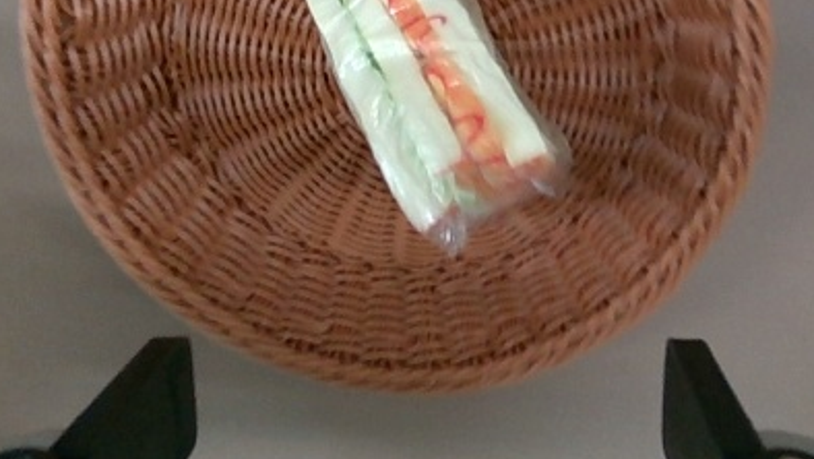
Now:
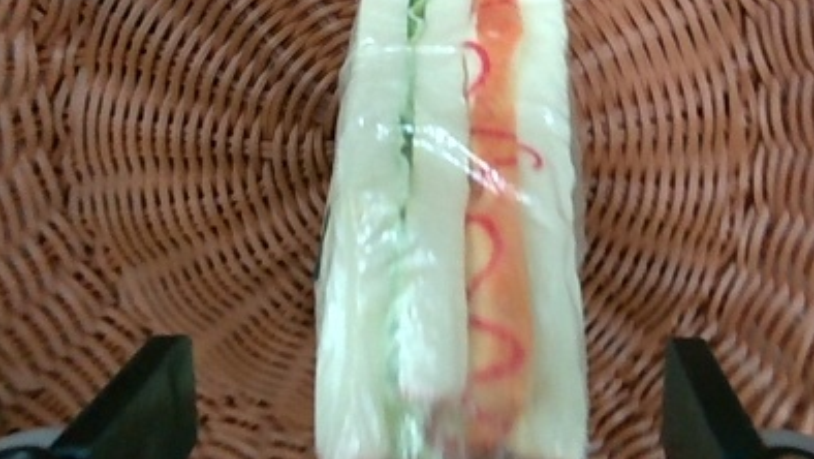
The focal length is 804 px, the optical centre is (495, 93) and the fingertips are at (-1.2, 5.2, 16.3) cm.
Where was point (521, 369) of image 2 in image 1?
[485, 126]
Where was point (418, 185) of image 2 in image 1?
[388, 77]
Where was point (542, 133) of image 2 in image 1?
[435, 3]
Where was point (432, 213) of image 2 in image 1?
[404, 85]
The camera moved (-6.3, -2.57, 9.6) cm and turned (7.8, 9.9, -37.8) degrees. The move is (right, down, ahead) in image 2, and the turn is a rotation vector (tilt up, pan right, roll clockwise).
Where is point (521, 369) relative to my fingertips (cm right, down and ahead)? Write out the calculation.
Same point in image 1: (485, 126)
Lens distortion: small
Without the rotation = (485, 126) rotated by (-7.8, -9.9, 37.8) degrees = (299, 172)
Shift in x = 299 − 521 = -222 px
Pixels from centre = 299 − 495 = -196 px
Depth = (focal length × move right − pixels from centre × move ahead) ÷ shift = (804 × (-6.3) − (-196) × 9.6) ÷ (-222) = (-5065.2 − (-1881.6)) ÷ (-222) = -3183.6 ÷ (-222) = 14.3 cm
Right of the camera = (x − centre x) × depth ÷ focal length = (521 − 495) × 14.3 ÷ 804 = 0.5 cm
Down from the camera = (y − centre y) × depth ÷ focal length = (369 − 93) × 14.3 ÷ 804 = 4.9 cm
Offset = (right, down, depth) − fingertips = (0.5, 4.9, 14.3) − (-1.2, 5.2, 16.3) = (1.7, -0.3, -2.0) cm
Between the fingers? yes
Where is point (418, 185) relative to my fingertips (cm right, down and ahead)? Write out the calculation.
Same point in image 1: (388, 77)
Lens distortion: small
Without the rotation = (388, 77) rotated by (-7.8, -9.9, 37.8) degrees = (250, 70)
Shift in x = 250 − 418 = -168 px
Pixels from centre = 250 − 495 = -245 px
Depth = (focal length × move right − pixels from centre × move ahead) ÷ shift = (804 × (-6.3) − (-245) × 9.6) ÷ (-168) = (-5065.2 − (-2352)) ÷ (-168) = -2713.2 ÷ (-168) = 16.1 cm
Right of the camera = (x − centre x) × depth ÷ focal length = (418 − 495) × 16.1 ÷ 804 = -1.5 cm
Down from the camera = (y − centre y) × depth ÷ focal length = (185 − 93) × 16.1 ÷ 804 = 1.8 cm
Offset = (right, down, depth) − fingertips = (-1.5, 1.8, 16.1) − (-1.2, 5.2, 16.3) = (-0.3, -3.4, -0.2) cm
Between the fingers? no
